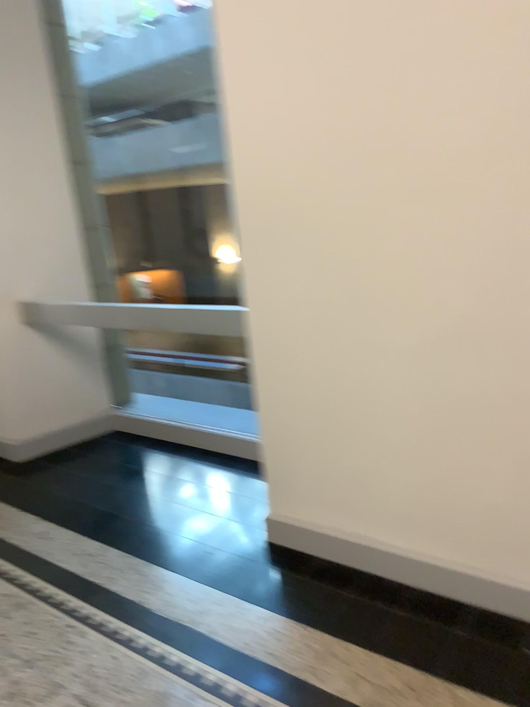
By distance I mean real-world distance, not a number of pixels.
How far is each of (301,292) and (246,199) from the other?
396 mm

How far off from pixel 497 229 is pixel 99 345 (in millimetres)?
2811

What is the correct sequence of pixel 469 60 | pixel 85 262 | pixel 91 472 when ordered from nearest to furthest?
pixel 469 60 → pixel 91 472 → pixel 85 262

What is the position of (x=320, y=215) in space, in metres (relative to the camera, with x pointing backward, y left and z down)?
(-1.99, -0.18, -0.46)

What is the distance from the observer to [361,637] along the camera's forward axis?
1.91 metres

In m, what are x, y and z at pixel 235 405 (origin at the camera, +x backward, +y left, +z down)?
(-3.91, 0.21, 0.36)

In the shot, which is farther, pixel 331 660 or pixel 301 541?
pixel 301 541

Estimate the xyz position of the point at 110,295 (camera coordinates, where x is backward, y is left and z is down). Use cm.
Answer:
(-401, 107, -38)

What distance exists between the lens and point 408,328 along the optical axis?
74.9 inches

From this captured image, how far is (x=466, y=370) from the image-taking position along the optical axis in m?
1.82

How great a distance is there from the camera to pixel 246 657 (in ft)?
6.17

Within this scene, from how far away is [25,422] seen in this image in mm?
3627

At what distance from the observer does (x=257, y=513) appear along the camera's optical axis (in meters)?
2.70

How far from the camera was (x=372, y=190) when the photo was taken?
185cm

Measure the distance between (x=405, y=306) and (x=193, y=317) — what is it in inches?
46.2

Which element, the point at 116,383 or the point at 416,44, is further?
the point at 116,383

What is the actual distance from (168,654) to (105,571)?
599 millimetres

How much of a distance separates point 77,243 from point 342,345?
89.1 inches

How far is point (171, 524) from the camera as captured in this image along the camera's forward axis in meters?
2.70

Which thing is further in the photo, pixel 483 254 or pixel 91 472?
pixel 91 472

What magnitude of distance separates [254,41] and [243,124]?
10.3 inches

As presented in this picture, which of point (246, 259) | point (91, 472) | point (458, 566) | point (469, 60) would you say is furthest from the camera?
point (91, 472)

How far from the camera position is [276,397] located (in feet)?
7.55
